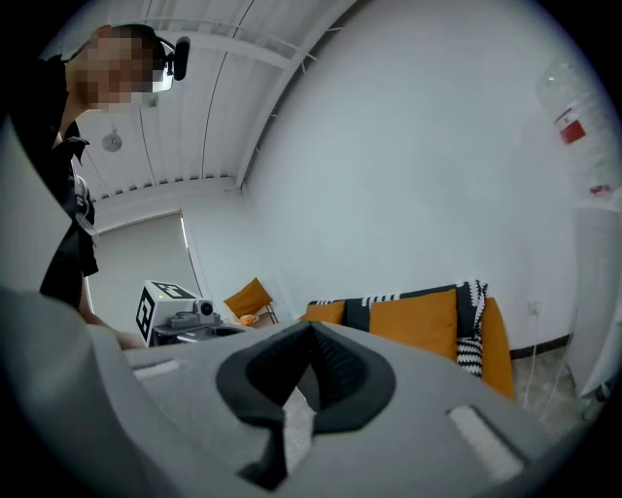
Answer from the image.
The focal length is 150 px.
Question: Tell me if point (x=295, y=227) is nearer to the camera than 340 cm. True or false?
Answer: true

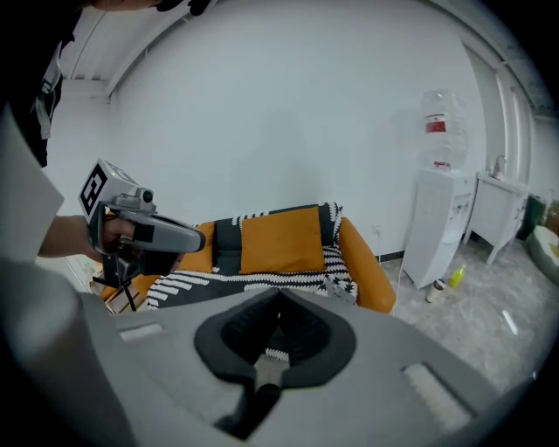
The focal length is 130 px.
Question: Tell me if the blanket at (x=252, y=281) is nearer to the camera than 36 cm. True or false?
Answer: false

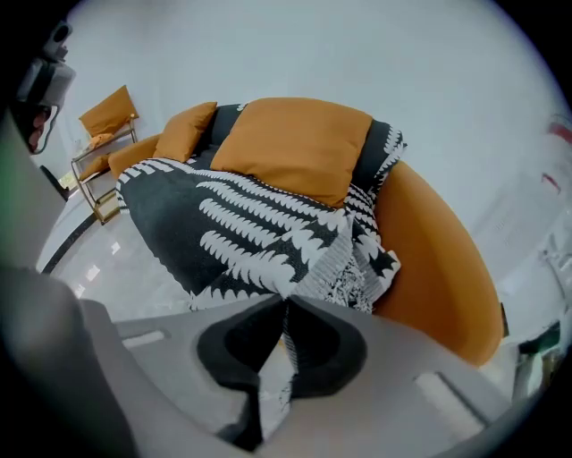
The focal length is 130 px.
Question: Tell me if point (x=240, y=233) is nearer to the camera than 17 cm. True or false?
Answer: false

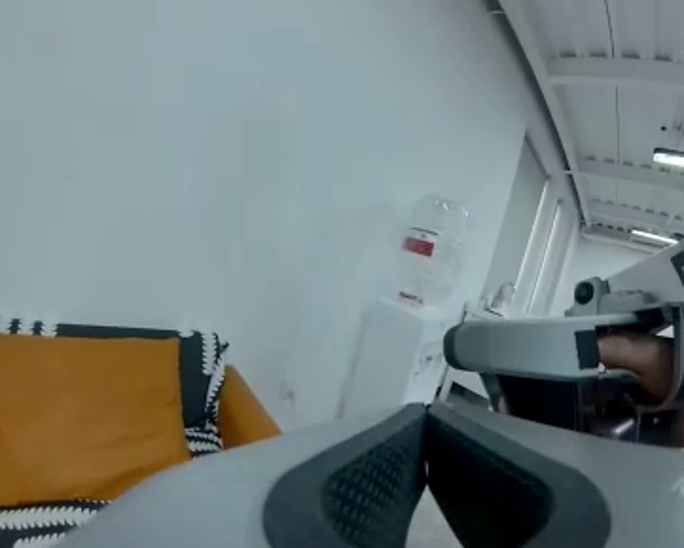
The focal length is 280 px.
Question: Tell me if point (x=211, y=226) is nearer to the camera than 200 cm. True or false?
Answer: true

